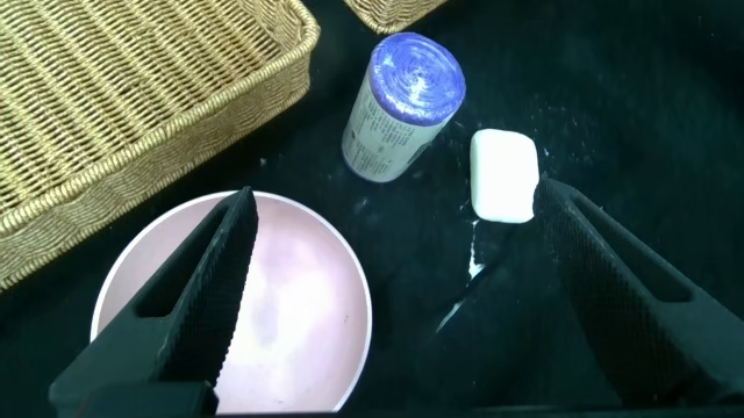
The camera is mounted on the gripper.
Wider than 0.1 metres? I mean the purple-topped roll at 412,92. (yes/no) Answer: no
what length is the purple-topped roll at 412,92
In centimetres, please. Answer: Roughly 11.6 centimetres.
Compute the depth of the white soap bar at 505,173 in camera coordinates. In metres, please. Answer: Maybe 0.337 metres.
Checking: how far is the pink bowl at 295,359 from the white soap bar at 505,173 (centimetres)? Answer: Roughly 23.5 centimetres in a straight line.
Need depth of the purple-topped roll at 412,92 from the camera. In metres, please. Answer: The purple-topped roll at 412,92 sits about 0.229 metres away.
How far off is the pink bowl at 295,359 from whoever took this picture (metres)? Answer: Somewhere near 0.268 metres.
